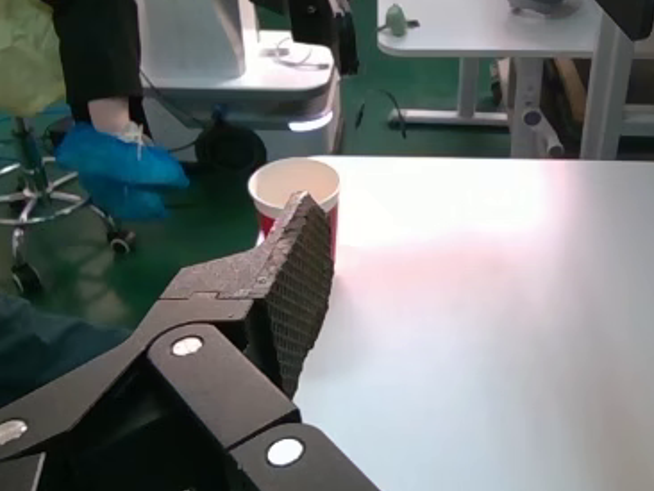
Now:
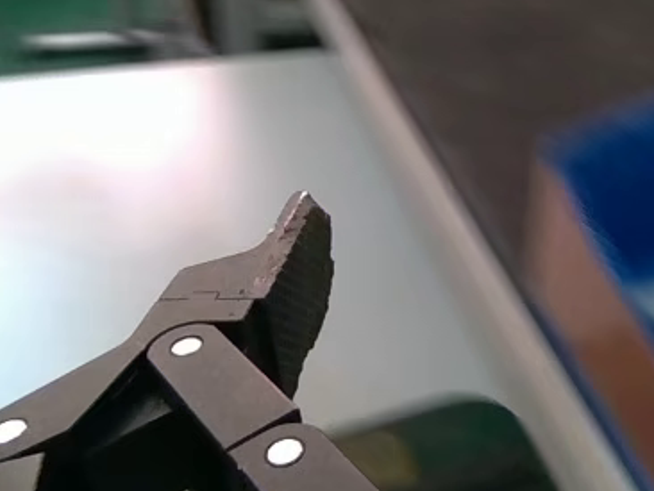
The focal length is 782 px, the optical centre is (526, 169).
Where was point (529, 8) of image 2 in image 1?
out of view
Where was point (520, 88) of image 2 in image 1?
out of view
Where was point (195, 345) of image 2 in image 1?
on the gripper
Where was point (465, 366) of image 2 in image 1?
out of view
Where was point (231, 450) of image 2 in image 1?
on the gripper
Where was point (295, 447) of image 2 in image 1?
on the gripper
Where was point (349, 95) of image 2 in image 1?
out of view
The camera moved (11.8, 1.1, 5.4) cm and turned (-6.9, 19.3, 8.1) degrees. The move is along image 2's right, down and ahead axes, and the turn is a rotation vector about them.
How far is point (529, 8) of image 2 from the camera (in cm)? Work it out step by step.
Match in image 1: out of view, so can't triangulate
Depth by eye ≈ 65.6 cm
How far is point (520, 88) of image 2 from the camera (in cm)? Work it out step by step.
Match in image 1: out of view, so can't triangulate
Depth by eye ≈ 55.1 cm
